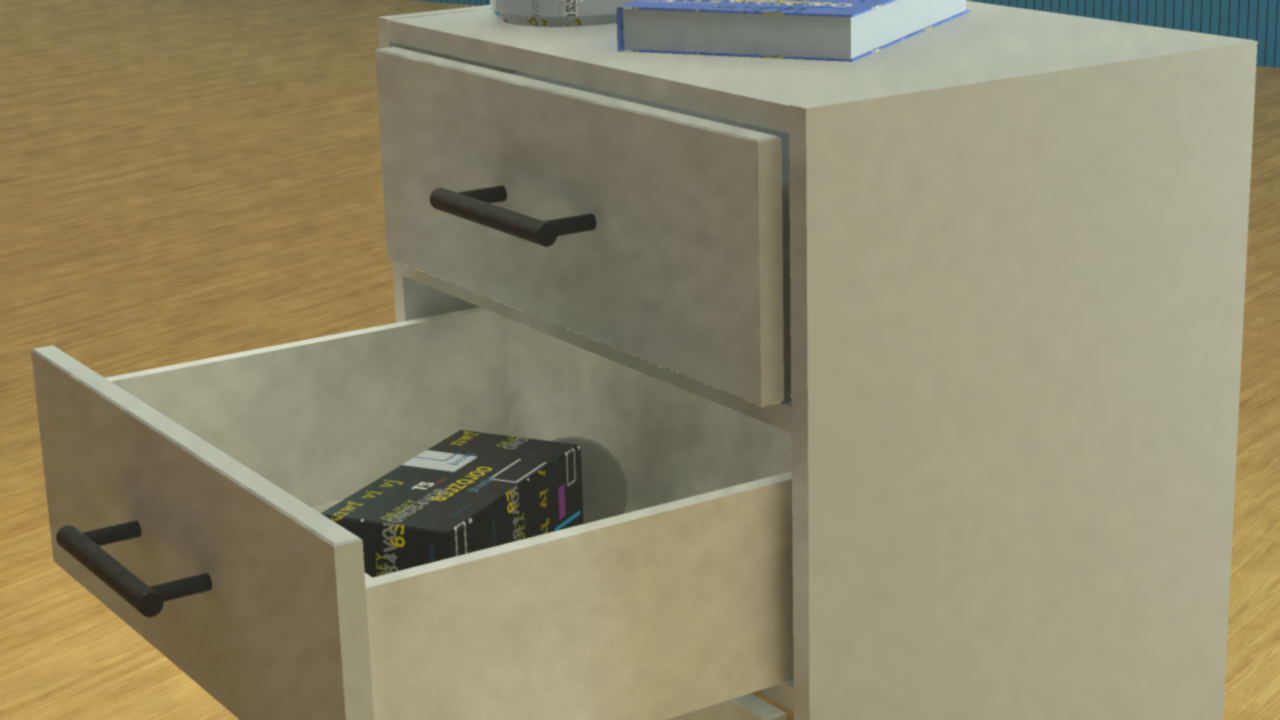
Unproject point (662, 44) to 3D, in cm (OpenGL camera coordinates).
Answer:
(1.1, 14.9, -106.2)

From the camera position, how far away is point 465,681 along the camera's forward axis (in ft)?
2.949

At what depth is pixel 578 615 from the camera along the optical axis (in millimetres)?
923

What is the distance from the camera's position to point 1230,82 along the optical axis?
104.0 cm

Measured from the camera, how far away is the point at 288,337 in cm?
257.3

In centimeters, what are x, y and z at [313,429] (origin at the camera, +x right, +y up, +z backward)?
(-17.6, -3.7, -121.2)

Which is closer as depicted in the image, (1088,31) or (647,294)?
(647,294)

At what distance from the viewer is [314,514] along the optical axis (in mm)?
881

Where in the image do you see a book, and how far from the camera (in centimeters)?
(777, 26), 103.4 centimeters

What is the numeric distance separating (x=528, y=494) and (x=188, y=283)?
1.907m

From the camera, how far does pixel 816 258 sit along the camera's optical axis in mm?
926

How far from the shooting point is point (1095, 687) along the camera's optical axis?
1081 millimetres

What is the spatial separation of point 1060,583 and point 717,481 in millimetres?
175

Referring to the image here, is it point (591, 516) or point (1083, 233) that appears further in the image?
point (591, 516)

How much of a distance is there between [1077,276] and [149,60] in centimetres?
389.1

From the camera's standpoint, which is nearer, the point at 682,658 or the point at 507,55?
the point at 682,658

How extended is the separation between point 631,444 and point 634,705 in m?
0.245

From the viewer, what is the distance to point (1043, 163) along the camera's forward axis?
98.6 cm
